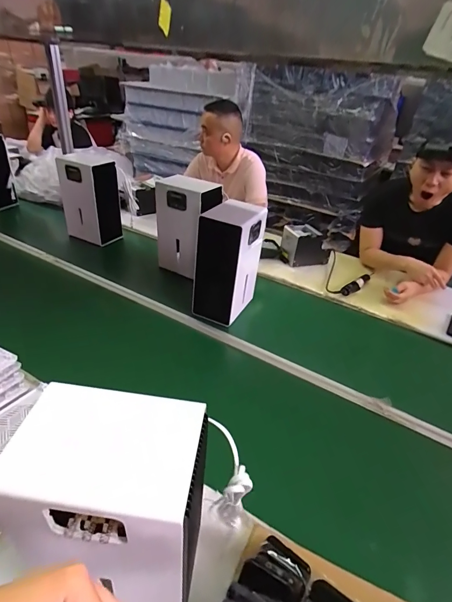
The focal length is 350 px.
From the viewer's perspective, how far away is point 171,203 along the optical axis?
128.1cm

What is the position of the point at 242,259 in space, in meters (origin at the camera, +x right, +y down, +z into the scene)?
(0.052, -0.126, 1.077)

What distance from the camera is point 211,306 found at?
119.1 centimetres

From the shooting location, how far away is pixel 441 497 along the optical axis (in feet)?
2.658

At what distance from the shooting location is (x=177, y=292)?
1.455 metres

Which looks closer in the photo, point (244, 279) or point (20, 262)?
point (244, 279)

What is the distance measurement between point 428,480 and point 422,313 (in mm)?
648

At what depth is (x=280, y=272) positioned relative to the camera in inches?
58.19

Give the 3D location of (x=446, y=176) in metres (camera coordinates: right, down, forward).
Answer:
(0.765, -0.432, 1.217)

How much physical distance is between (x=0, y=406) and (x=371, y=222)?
1.552 metres

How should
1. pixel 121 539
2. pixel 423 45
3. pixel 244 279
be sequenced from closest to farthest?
pixel 423 45
pixel 121 539
pixel 244 279

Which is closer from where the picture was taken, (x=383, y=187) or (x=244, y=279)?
(x=244, y=279)

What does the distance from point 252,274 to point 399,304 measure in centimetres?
59.1

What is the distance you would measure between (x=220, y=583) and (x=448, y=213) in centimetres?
143.6

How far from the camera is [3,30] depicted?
1428 millimetres

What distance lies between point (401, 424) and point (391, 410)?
0.040m

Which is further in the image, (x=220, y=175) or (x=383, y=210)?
(x=220, y=175)

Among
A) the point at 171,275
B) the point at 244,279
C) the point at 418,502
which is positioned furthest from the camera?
the point at 171,275

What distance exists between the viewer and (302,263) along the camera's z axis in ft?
5.080

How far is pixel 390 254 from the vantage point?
1.491 meters

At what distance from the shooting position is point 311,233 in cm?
151.7

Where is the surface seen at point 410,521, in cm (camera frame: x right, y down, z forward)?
(43.2, 51.7, 82.4)

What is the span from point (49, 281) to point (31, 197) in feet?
2.763
